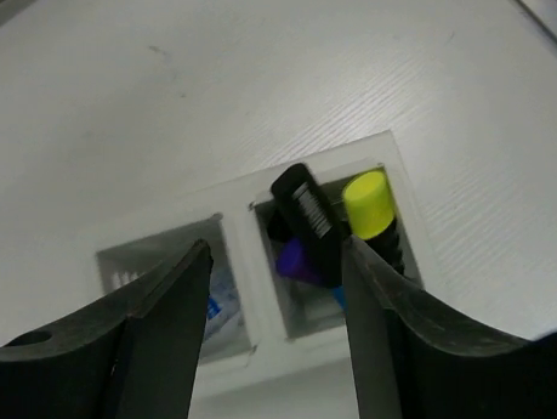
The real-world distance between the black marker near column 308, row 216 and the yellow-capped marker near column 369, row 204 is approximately 1.3 inches.
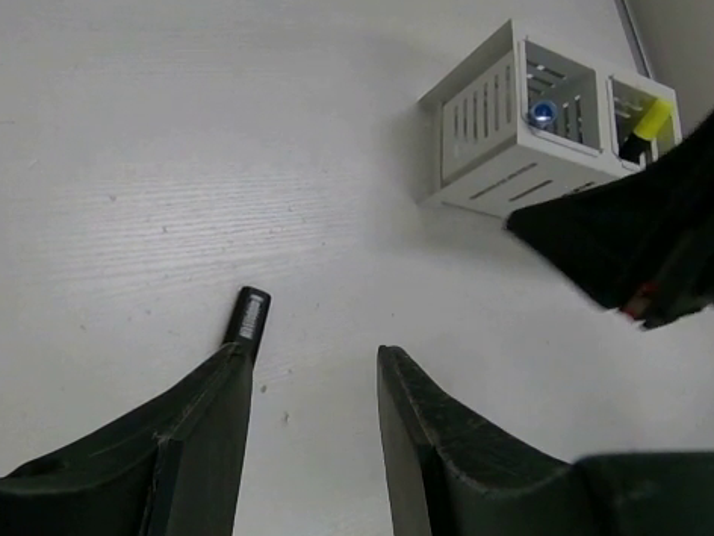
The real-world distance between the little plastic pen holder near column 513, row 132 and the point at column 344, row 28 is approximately 8.0 inches.
